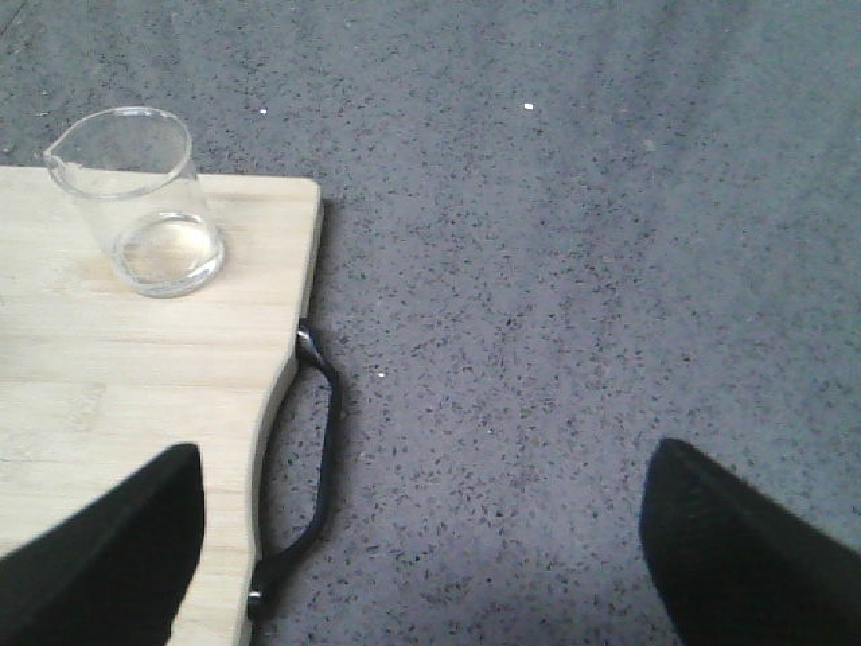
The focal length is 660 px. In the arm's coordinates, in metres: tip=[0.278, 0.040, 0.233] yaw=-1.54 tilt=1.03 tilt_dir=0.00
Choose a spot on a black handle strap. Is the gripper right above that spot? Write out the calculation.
Black handle strap: pixel (273, 565)
Where the gripper would land: (428, 643)
Gap right in the image ~ -0.049 m
Gap up in the image ~ 0.021 m
Image right, in the arm's axes = (cos(yaw), sin(yaw)) = (cos(-1.54), sin(-1.54)) = (0.031, -1.000)
Image up, in the arm's axes = (-sin(yaw), cos(yaw)) = (1.000, 0.031)
Move = gap right * image right + gap up * image up = -0.049 * (0.031, -1.000) + 0.021 * (1.000, 0.031) = (0.019, 0.050) m
Goal = tip + move = (0.278, 0.040) + (0.019, 0.050) = (0.297, 0.090) m
Distance to move = sqrt(0.019**2 + 0.050**2) = 0.053 m
Lined up (within 0.02 m)? 0.053 >= 0.02, so no
